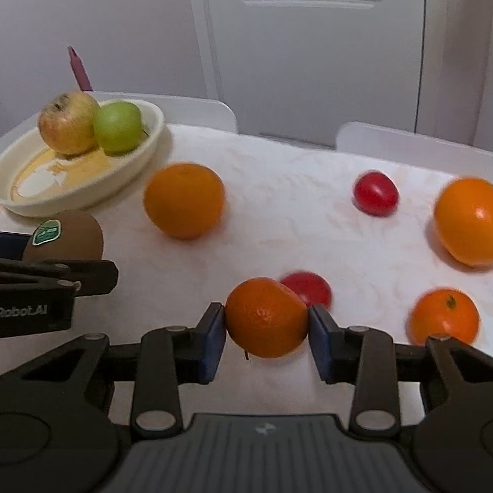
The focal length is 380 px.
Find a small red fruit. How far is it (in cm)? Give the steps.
Location: (374, 190)
Edges: (353, 193), (398, 193)
Size in the image = 398 - 353 = 45 px
Physical size ≈ 3.2 cm
Distance from the camera = focal length · physical size / size in the image = 380 · 3.2 / 45 = 27.0 cm
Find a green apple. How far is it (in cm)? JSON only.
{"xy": [118, 122], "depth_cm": 33.1}
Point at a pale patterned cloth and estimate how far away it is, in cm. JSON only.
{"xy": [291, 215], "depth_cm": 27.1}
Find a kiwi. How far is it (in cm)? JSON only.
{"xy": [68, 235], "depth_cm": 18.2}
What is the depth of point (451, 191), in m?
0.212
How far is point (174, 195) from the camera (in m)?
0.240
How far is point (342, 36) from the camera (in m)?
1.039
